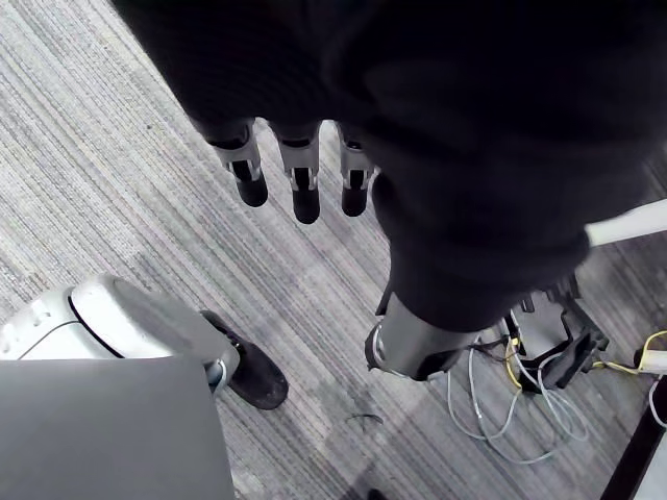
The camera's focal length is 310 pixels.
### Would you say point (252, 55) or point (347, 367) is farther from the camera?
Point (347, 367)

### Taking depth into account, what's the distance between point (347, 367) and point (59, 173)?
About 51.4 cm

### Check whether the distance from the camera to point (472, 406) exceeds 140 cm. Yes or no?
No

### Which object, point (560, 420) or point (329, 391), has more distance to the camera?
Point (560, 420)

